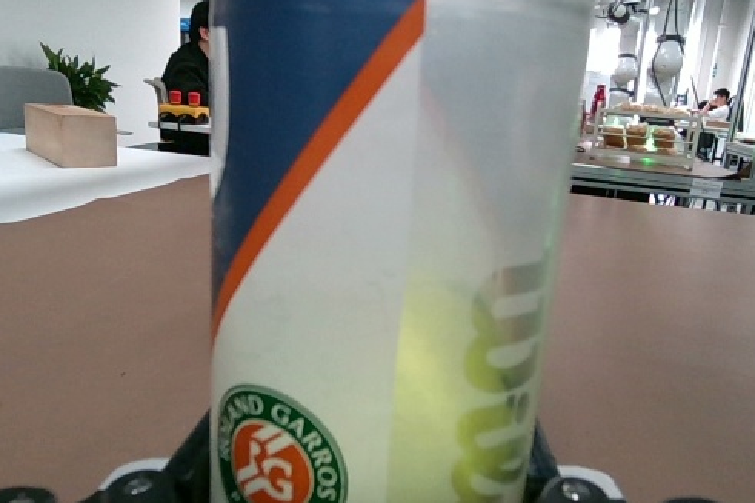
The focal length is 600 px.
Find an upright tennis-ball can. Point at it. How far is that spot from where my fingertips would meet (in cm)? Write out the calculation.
Where the fingertips would meet: pixel (373, 448), depth: about 16.4 cm
Upright tennis-ball can: pixel (397, 248), depth: about 8.9 cm
Forward = object depth - fingertip depth = 8.9 - 16.4 = -7.5 cm
Right of the fingertips: about 0.8 cm
Down from the fingertips: about -5.9 cm
Straight-line distance = sqrt(forward^2 + right^2 + down^2) = sqrt((-7.5)^2 + 0.8^2 + (-5.9)^2) = 9.6 cm
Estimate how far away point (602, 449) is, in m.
0.323
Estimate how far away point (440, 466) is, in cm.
9.9
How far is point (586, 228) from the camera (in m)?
0.878
